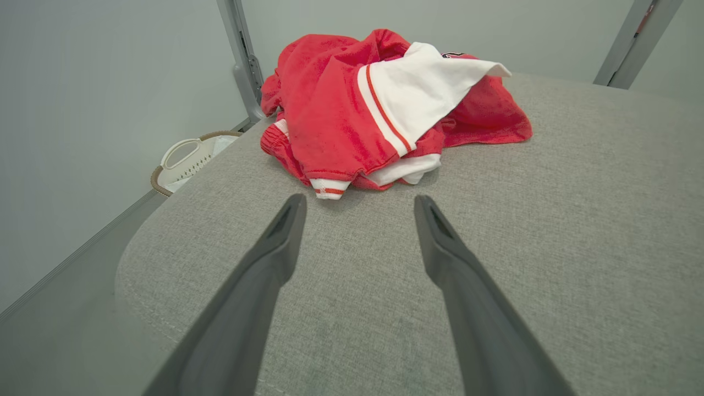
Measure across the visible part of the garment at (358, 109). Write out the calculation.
Real size ≈ 20.8 cm
Edges: (269, 126), (502, 83)
Apparent size = sqrt((502 - 269)^2 + (126 - 83)^2) = 237 px
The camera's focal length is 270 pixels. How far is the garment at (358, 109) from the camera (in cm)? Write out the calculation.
Distance = focal length * real size / apparent size = 270 * 20.8 / 237 = 23.7 cm
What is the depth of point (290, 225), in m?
0.087
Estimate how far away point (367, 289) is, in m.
0.172
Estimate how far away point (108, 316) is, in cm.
47.6
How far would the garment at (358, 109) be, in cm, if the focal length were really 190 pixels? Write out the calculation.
Distance = focal length * real size / apparent size = 190 * 20.8 / 237 = 16.7 cm
